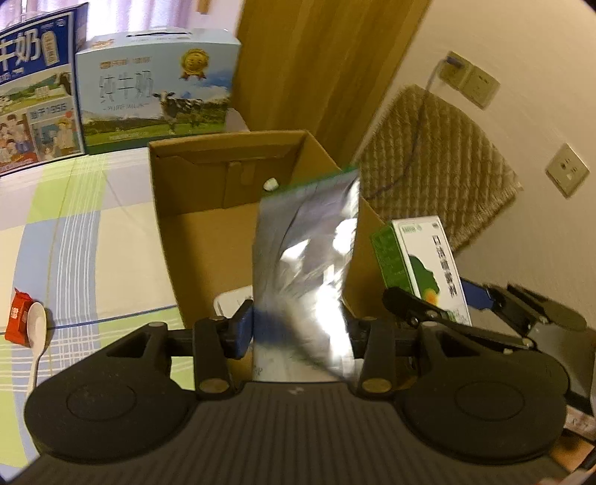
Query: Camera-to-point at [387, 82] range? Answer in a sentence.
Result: I'd say 0.72 metres.
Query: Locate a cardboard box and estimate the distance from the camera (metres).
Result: [209, 208], 0.39 metres
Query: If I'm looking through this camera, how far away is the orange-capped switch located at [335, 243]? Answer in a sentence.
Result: I don't see an orange-capped switch.
